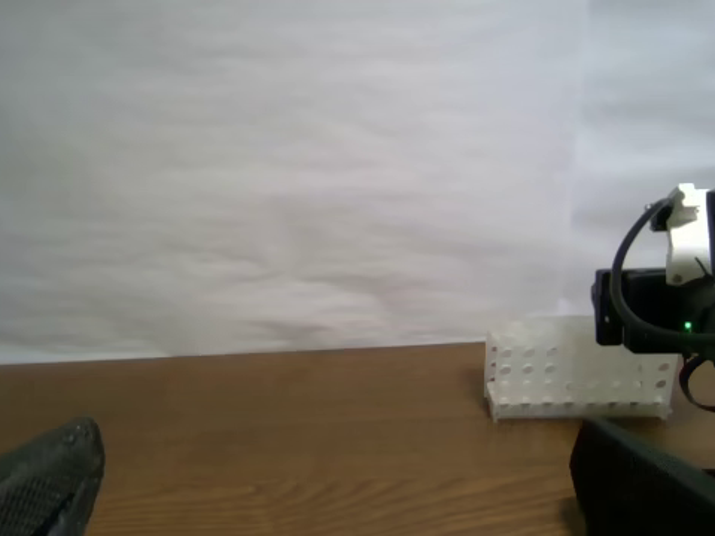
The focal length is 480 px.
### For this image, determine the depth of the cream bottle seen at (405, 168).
I can't find the cream bottle in this picture.

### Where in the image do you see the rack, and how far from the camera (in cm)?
(580, 371), 49.8 cm

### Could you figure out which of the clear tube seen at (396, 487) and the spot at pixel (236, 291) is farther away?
There isn't a clear tube in this view.

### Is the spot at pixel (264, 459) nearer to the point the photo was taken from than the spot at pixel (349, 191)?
Yes

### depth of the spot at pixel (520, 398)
51.0 cm

